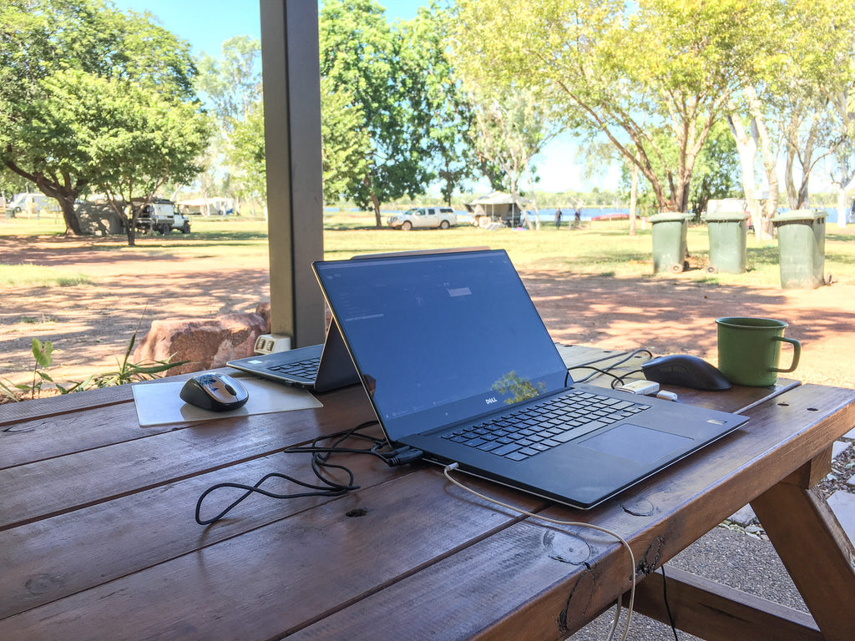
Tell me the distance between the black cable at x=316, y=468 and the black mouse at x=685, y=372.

47.3 centimeters

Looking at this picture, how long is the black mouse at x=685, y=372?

10.3 centimeters

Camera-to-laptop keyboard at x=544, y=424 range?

91.1 centimeters

